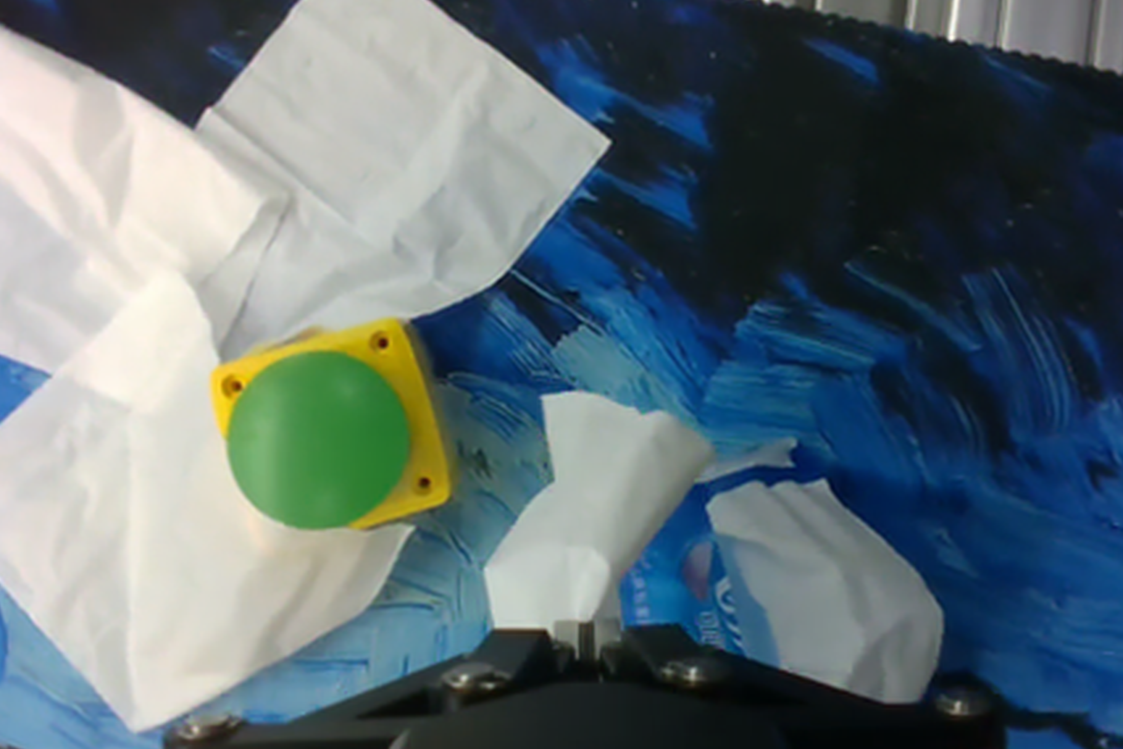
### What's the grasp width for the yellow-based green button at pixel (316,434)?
It's about 2.3 inches across.

